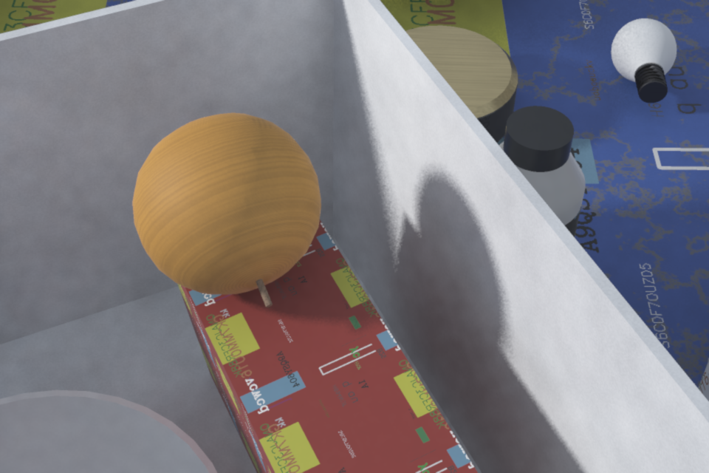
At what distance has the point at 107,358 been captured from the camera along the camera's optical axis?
0.546 metres

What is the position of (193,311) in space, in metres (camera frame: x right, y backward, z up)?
(-0.064, -0.462, -0.030)

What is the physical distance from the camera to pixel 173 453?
477mm

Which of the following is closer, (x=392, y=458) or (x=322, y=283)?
(x=392, y=458)

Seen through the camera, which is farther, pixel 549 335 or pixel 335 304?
pixel 335 304

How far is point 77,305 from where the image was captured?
55.6 centimetres

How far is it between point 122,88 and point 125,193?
0.192 ft

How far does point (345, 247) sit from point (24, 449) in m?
0.188

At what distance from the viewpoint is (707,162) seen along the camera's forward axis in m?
0.650

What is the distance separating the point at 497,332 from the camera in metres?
0.443

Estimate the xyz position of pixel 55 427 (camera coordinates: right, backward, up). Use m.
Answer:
(-0.126, -0.490, -0.081)

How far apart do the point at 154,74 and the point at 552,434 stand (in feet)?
0.712

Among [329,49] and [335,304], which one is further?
[329,49]

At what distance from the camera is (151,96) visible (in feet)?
1.607

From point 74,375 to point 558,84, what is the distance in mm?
335

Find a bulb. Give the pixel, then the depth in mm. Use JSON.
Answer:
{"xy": [645, 56], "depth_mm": 670}

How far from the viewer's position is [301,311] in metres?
0.433

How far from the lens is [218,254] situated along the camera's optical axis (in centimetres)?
39.7
